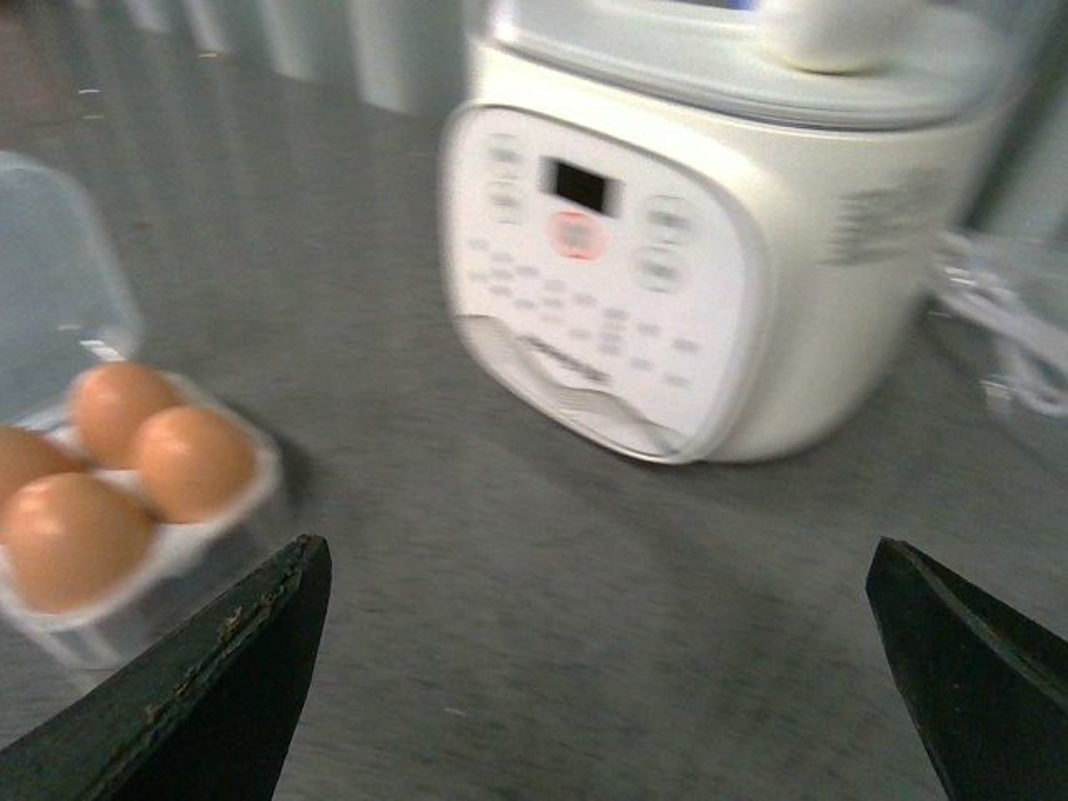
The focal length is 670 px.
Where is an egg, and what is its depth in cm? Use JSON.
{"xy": [75, 533], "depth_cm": 21.6}
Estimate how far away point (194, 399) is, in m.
0.291
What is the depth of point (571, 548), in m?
0.281
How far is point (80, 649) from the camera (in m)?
0.227
